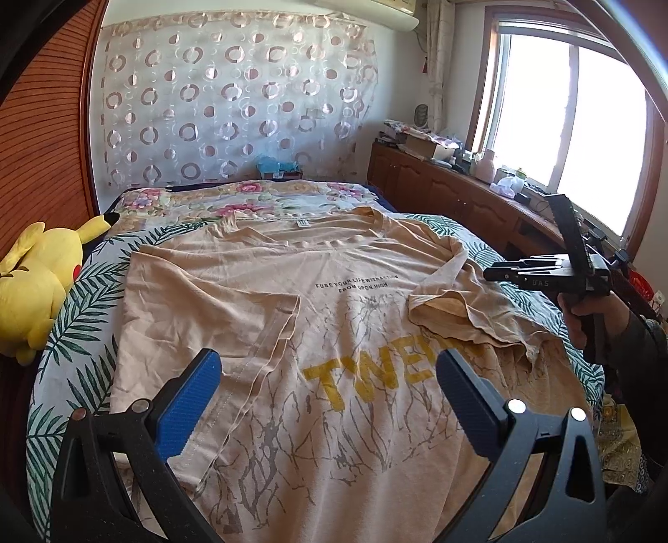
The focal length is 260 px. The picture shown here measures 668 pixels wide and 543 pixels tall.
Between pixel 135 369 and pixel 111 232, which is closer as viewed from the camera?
pixel 135 369

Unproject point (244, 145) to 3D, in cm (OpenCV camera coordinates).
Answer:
(-64.3, -104.3, 171.3)

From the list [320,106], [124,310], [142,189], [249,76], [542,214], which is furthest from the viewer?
[320,106]

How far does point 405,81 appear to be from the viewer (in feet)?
5.788

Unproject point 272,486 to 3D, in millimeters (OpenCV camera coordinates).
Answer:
(-32, 118, 111)

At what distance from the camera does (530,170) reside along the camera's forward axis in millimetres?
1268

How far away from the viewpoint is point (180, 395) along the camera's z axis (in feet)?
0.234

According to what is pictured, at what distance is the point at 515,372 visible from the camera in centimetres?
19.1

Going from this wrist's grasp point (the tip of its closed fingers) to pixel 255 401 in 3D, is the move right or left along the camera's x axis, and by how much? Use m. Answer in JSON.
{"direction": "left", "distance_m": 0.048}

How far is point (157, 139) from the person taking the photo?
1384mm

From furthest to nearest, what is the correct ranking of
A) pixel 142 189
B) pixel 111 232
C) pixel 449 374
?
1. pixel 142 189
2. pixel 111 232
3. pixel 449 374

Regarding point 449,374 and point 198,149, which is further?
point 198,149

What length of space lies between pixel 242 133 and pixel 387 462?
207.6 centimetres

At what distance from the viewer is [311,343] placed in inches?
7.99

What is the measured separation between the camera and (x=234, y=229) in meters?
0.333

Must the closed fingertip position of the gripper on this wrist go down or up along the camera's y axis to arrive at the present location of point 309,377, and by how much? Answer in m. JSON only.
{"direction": "down", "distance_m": 0.034}

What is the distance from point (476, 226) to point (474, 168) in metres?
0.541

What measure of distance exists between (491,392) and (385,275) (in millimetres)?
231

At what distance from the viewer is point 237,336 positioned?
19.4 centimetres

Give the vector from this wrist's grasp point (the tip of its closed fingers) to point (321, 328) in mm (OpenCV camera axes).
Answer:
(-5, 6, 88)

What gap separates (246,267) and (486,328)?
10.23 inches

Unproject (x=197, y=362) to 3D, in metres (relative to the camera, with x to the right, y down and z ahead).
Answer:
(-0.052, 0.033, 0.090)

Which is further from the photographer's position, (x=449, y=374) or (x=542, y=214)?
(x=542, y=214)

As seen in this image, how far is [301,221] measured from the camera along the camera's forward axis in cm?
37.6

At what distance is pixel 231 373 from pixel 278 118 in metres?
2.037

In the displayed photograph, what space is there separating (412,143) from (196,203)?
1.570m

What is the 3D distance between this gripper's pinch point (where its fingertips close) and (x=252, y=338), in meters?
0.090
